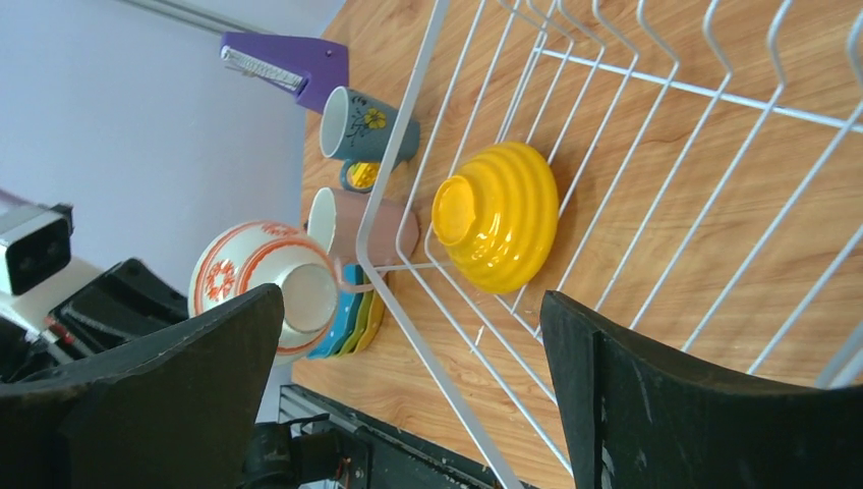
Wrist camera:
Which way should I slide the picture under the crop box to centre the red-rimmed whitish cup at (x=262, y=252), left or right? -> Right.
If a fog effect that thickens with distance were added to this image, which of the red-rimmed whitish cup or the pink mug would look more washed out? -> The pink mug.
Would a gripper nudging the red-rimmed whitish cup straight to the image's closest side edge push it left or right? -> Left.
